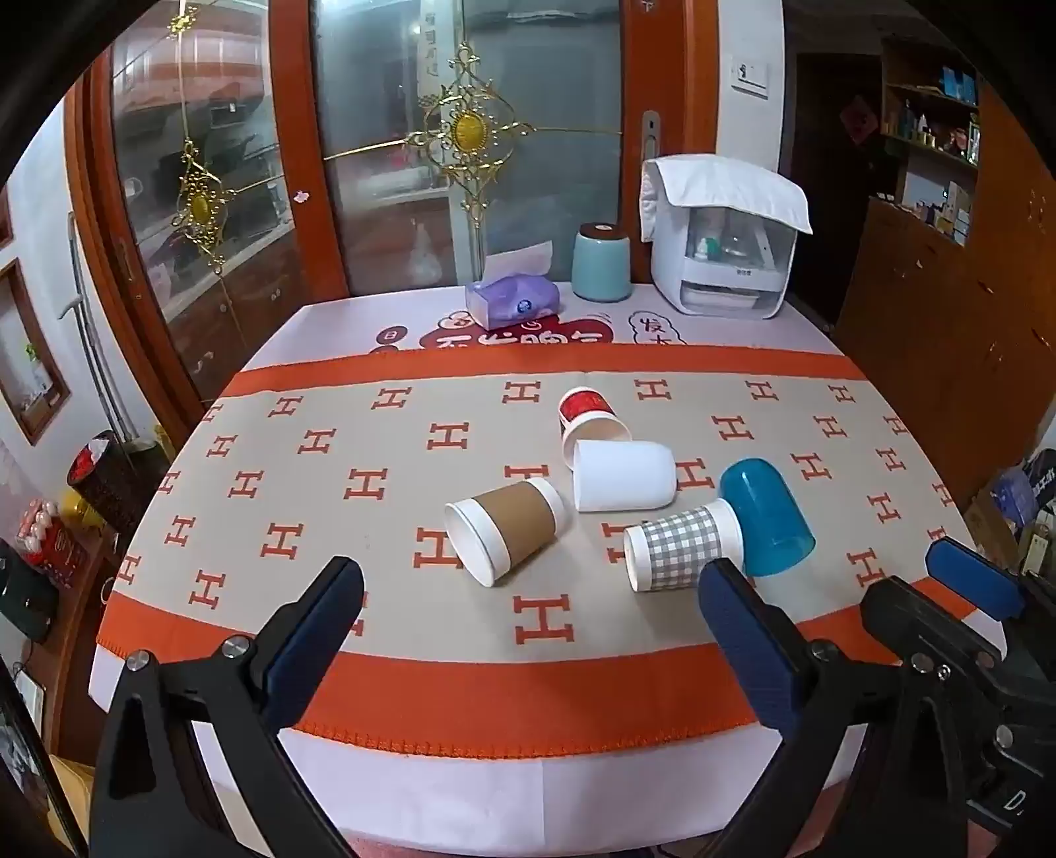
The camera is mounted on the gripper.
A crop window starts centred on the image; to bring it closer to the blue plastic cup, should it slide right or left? Right.
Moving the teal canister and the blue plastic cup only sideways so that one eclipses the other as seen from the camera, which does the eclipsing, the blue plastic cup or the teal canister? The blue plastic cup.
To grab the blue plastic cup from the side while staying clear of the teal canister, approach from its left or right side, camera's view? Right.
